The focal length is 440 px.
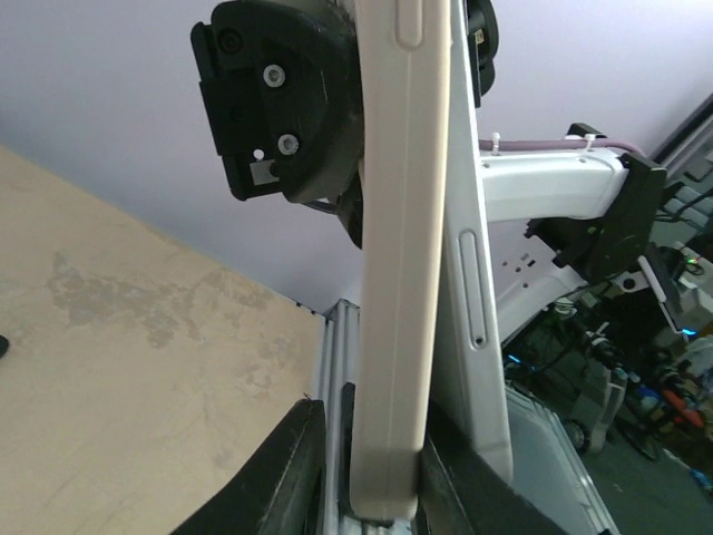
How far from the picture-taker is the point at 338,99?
9.9 centimetres

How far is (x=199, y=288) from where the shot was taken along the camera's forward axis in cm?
62.2

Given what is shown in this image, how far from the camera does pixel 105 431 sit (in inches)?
15.27

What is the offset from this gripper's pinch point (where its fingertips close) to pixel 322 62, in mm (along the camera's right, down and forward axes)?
(-10, -82, 6)

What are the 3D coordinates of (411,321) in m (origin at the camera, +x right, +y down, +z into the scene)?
(0.008, 0.008, 0.063)

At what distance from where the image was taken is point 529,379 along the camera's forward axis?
9.607 feet

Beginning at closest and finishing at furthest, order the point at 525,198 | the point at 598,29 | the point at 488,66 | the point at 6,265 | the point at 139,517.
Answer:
the point at 488,66 → the point at 525,198 → the point at 139,517 → the point at 6,265 → the point at 598,29

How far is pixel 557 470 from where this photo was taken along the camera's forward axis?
0.808m

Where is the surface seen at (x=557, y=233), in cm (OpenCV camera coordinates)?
(19.3, -3.4, 41.8)

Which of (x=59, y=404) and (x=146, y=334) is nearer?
(x=59, y=404)

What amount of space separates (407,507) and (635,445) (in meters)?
4.113

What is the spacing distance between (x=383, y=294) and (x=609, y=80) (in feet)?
2.474

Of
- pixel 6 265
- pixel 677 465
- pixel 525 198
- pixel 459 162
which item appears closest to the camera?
pixel 459 162

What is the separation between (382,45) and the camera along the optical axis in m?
0.057

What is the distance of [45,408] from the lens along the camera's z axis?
37.3 centimetres

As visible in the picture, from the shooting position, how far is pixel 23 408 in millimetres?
364

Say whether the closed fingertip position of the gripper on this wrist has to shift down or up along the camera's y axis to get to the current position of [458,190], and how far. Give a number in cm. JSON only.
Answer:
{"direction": "up", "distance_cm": 4.6}

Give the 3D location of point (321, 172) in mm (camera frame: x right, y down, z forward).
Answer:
(-11, -29, 129)

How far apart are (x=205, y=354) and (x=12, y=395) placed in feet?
0.641

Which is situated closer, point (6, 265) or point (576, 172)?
point (576, 172)

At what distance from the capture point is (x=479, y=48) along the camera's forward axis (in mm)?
233

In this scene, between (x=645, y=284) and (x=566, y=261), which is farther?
(x=645, y=284)

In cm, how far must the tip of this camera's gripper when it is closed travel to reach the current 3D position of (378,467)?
2.3

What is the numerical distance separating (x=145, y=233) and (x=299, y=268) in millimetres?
260

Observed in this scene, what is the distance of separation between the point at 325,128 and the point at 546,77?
658mm

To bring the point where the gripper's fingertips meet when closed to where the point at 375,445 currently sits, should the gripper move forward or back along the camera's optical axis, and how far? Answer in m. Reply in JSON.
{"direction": "back", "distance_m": 0.027}

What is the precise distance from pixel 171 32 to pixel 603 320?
5.131ft
